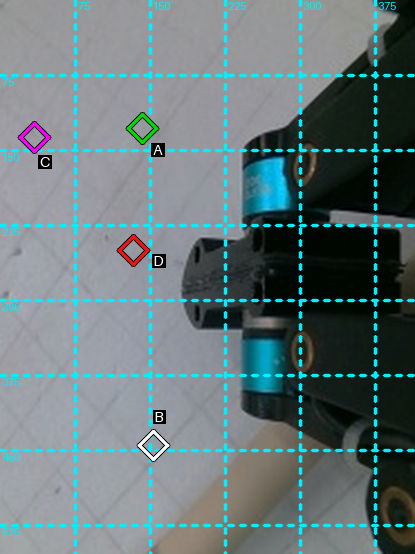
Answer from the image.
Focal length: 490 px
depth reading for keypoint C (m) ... 0.158
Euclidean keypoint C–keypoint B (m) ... 0.102
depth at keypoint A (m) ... 0.142
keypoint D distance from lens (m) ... 0.138
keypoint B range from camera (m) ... 0.128
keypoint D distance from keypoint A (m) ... 0.034
